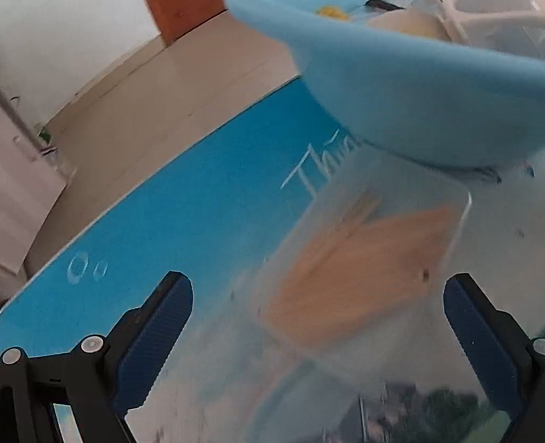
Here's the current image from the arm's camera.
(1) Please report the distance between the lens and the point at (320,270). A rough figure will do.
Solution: From where the picture was taken, the point at (320,270) is about 0.14 metres away.
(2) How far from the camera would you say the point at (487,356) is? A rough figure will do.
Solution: From the lens, the point at (487,356) is about 0.07 metres away.
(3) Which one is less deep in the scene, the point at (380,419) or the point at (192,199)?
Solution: In the comparison between the point at (380,419) and the point at (192,199), the closer to the camera is the point at (380,419).
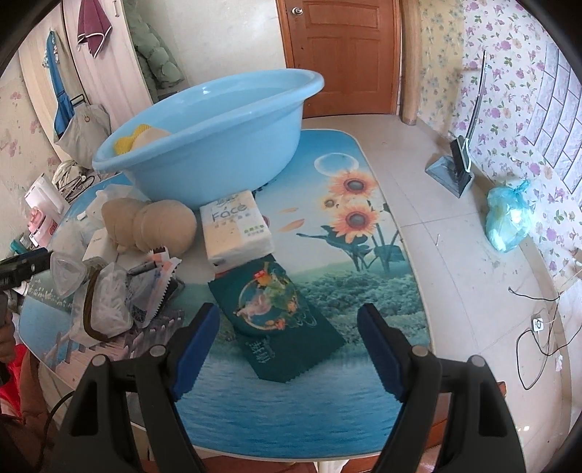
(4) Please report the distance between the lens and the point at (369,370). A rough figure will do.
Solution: From where the picture was taken, the point at (369,370) is about 0.11 metres away.
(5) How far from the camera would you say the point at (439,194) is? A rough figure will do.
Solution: From the lens, the point at (439,194) is about 0.90 metres away.
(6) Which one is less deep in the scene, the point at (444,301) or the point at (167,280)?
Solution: In the comparison between the point at (444,301) and the point at (167,280), the closer to the camera is the point at (167,280).
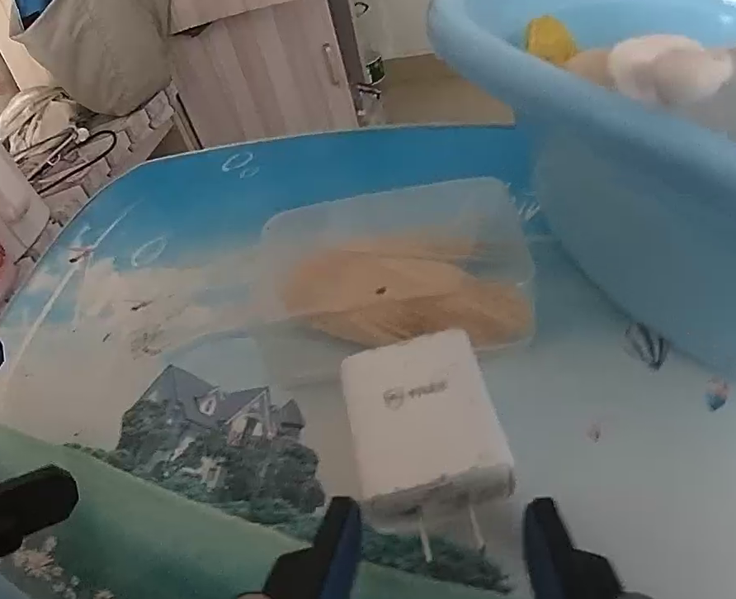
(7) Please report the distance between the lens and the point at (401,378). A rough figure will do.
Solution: From where the picture was taken, the point at (401,378) is about 0.13 metres away.
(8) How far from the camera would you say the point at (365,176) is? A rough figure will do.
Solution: From the lens, the point at (365,176) is about 0.24 metres away.
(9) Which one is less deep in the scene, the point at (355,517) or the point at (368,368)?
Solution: In the comparison between the point at (355,517) and the point at (368,368), the closer to the camera is the point at (355,517).
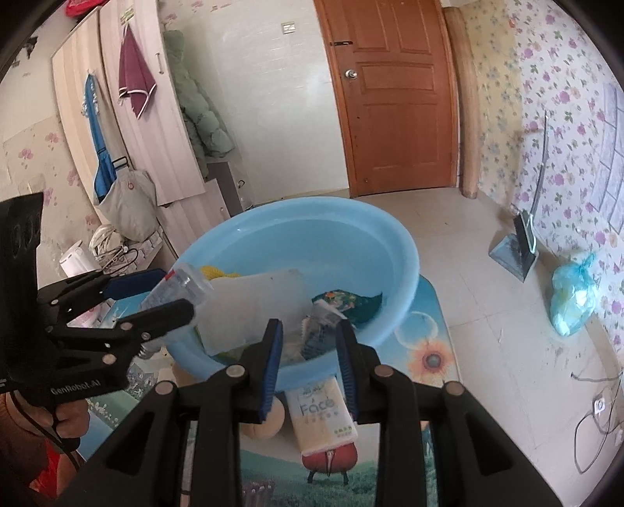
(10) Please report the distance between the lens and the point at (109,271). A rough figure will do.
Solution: From where the picture was taken, the point at (109,271) is about 0.72 metres away.
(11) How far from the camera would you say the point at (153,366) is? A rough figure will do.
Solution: From the lens, the point at (153,366) is about 0.24 metres away.
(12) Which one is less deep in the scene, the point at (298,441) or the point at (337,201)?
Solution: In the comparison between the point at (298,441) and the point at (337,201), the closer to the camera is the point at (298,441).
